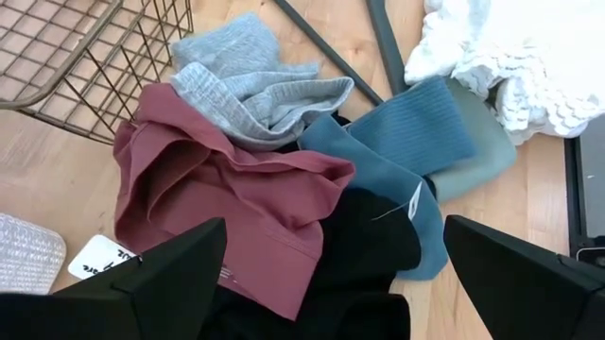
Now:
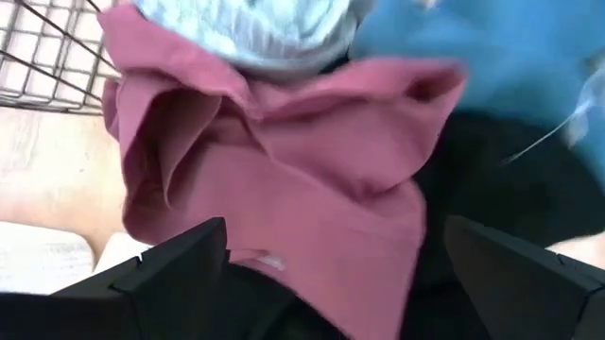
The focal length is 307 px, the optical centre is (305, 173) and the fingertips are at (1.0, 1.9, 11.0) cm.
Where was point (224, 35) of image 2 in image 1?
[224, 117]
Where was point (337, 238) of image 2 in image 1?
[269, 252]
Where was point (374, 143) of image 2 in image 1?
[303, 196]
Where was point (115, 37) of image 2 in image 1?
[152, 102]
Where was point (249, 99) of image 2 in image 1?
[234, 158]
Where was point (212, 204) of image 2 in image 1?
[184, 223]
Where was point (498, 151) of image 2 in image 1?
[369, 214]
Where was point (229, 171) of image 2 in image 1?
[203, 202]
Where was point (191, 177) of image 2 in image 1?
[170, 201]
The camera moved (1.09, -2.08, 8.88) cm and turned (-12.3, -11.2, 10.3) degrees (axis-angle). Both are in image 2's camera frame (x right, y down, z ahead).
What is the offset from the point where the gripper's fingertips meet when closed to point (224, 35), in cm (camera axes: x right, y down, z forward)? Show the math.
Match in image 1: (224, 117)
Lens distortion: small
Corrected for the turn = (224, 117) rotated by (12.3, 11.2, -10.3) degrees = (268, 59)
Disparity in x = 268 − 224 = 44 px
Pixels from centre = 268 − 305 = -37 px
Depth = (focal length × move right − pixels from centre × move ahead) / disparity = (307 × 1.09 − (-37) × 8.88) / 44 = (334.63 − (-328.56)) / 44 = 663.19 / 44 = 15.1 cm
Right of the camera = (x − centre x) × depth / focal length = (224 − 305) × 15.1 / 307 = -4.0 cm
Down from the camera = (y − centre y) × depth / focal length = (35 − 173) × 15.1 / 307 = -6.8 cm
From the fingertips = (right, down, depth) − fingertips = (-4.0, -6.8, 15.1) − (1.0, 1.9, 11.0) = (-5.0, -8.7, 4.1) cm
Between the fingers? no
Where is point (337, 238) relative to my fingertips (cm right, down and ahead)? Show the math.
Match in image 1: (269, 252)
Lens distortion: small
Corrected for the turn = (269, 252) rotated by (12.3, 11.2, -10.3) degrees = (338, 184)
Disparity in y = 184 − 238 = -54 px
Pixels from centre = 184 − 173 = 11 px
Depth = (focal length × move down − pixels from centre × move ahead) / disparity = (307 × (-2.08) − 11 × 8.88) / (-54) = (-638.56 − 97.68) / (-54) = -736.24 / (-54) = 13.6 cm
Right of the camera = (x − centre x) × depth / focal length = (337 − 305) × 13.6 / 307 = 1.4 cm
Down from the camera = (y − centre y) × depth / focal length = (238 − 173) × 13.6 / 307 = 2.9 cm
From the fingertips = (right, down, depth) − fingertips = (1.4, 2.9, 13.6) − (1.0, 1.9, 11.0) = (0.4, 1.0, 2.6) cm
Between the fingers? no
